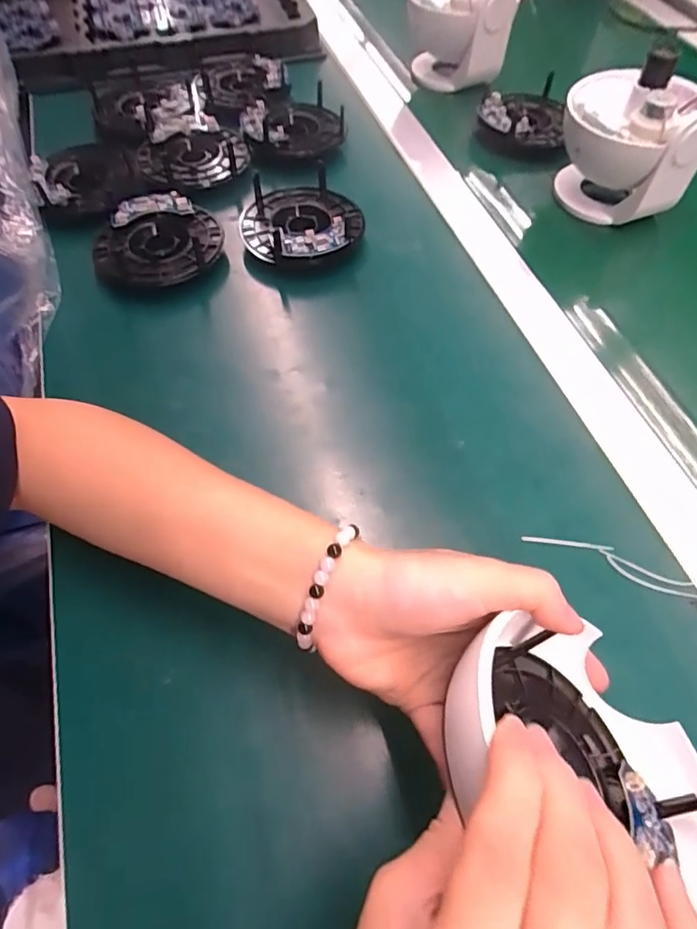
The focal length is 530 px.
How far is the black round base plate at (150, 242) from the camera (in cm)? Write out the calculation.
Endpoints: (94, 242), (224, 242)
Physical span ≈ 10.4 cm
Span in the image = 224 - 94 = 130 px
Distance = focal length · physical span / span in the image = 530 · 10.4 / 130 = 42.4 cm
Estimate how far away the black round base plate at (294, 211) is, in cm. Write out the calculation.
Endpoints: (238, 220), (365, 221)
Physical span ≈ 10.5 cm
Span in the image = √((365 - 238)² + (221 - 220)²) = 127 px
Distance = focal length · physical span / span in the image = 530 · 10.5 / 127 = 43.8 cm
